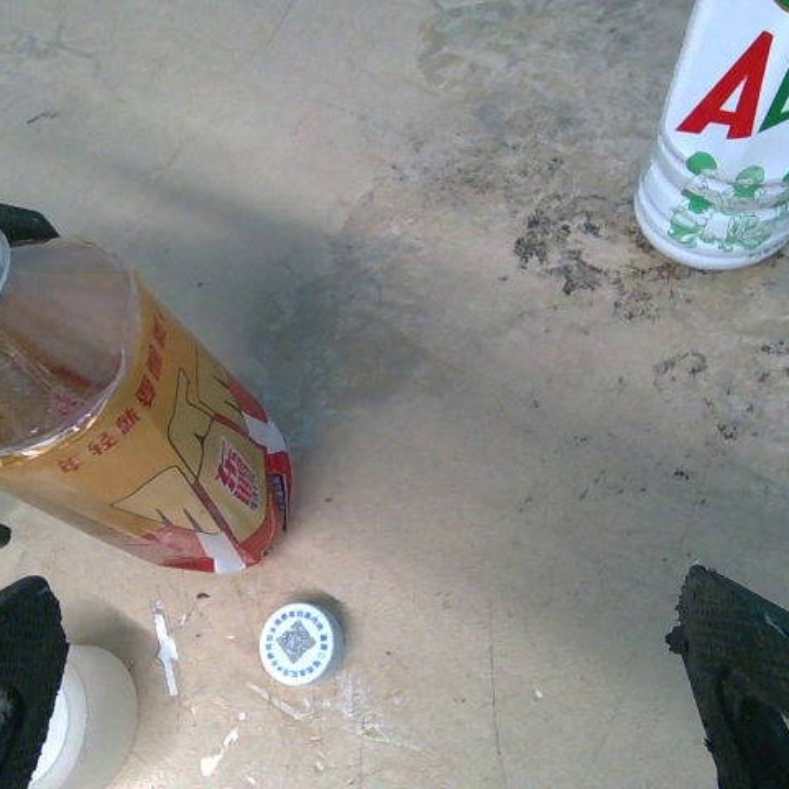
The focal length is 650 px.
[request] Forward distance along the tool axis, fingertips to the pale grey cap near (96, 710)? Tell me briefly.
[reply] 8 cm in the pointing direction.
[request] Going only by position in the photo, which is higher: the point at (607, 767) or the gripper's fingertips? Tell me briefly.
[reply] The gripper's fingertips are higher in the photo.
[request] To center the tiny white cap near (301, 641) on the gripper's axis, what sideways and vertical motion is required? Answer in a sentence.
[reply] Move 2 cm left and 12 cm down.
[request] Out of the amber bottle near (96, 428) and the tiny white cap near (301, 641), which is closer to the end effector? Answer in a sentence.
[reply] The amber bottle is closer.
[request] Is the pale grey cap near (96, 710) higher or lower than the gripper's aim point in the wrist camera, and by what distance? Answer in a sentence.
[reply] Move 14 cm down.
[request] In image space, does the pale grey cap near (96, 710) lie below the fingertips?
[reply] Yes.
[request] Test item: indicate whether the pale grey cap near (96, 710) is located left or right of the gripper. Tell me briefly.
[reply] Left, no doubt.
